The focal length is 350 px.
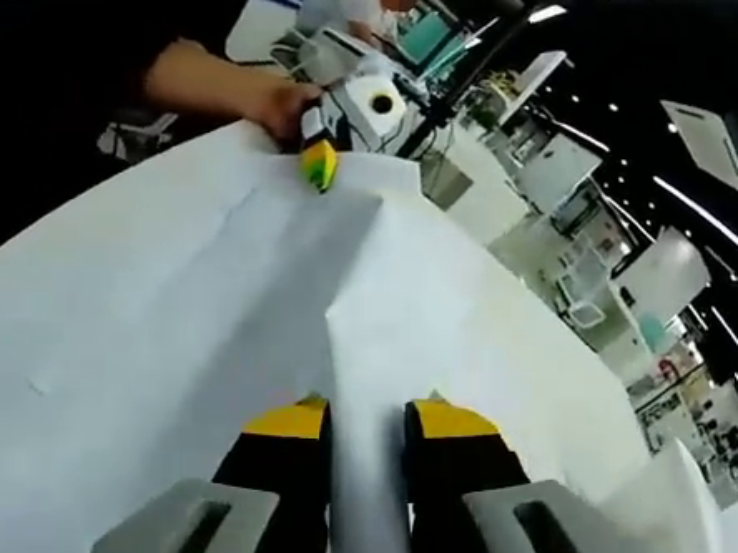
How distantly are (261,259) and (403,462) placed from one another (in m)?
0.20

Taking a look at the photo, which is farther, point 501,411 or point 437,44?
point 437,44

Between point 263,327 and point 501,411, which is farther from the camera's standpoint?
point 501,411

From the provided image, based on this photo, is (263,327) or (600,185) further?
(600,185)

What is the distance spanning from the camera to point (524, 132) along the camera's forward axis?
4.70 m

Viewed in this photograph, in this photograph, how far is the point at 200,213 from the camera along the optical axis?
0.26 meters

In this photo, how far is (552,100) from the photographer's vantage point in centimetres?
451.9

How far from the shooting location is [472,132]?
299.3 cm

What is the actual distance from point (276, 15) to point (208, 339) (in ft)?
10.30

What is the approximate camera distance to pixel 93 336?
14.4cm

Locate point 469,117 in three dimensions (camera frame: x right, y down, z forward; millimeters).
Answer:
(953, -1488, 2958)

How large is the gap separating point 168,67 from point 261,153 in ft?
0.65

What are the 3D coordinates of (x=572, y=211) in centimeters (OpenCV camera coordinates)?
(335.8, -100.4, 500.9)

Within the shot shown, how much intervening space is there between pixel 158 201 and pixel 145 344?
0.404ft

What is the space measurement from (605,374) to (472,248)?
1.808 feet

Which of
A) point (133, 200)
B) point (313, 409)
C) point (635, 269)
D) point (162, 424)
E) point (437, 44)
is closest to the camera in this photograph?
point (313, 409)

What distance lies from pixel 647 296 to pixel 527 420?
5.54 m

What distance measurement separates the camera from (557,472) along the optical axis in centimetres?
33.4

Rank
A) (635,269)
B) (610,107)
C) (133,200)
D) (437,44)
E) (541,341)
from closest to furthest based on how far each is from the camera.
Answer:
(133,200) < (541,341) < (437,44) < (610,107) < (635,269)

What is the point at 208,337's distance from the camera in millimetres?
198

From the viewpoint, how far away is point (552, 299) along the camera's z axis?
10.976ft

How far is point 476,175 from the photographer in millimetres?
1947

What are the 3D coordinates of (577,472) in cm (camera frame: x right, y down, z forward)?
(27.9, 27.5, 36.0)
